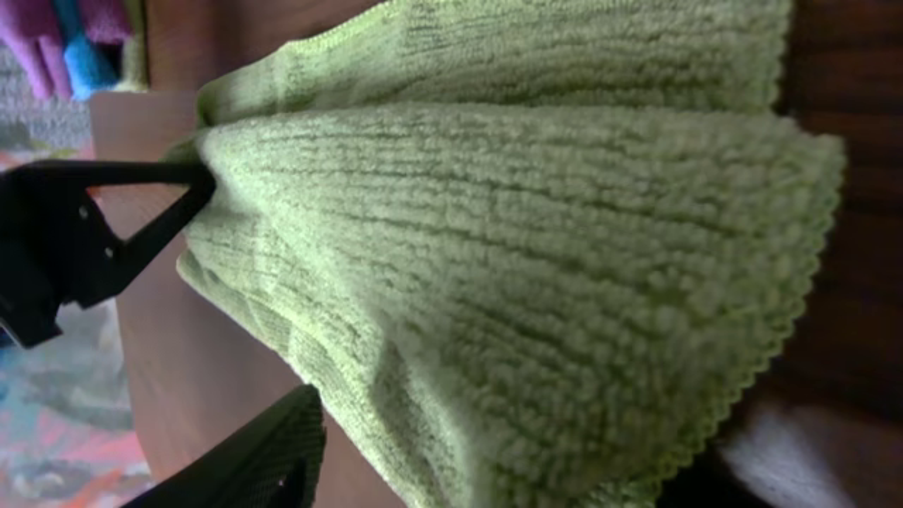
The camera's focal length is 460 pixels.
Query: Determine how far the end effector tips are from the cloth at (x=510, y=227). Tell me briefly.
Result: The separation between the fingertips and the cloth at (x=510, y=227) measures 1.9 in.
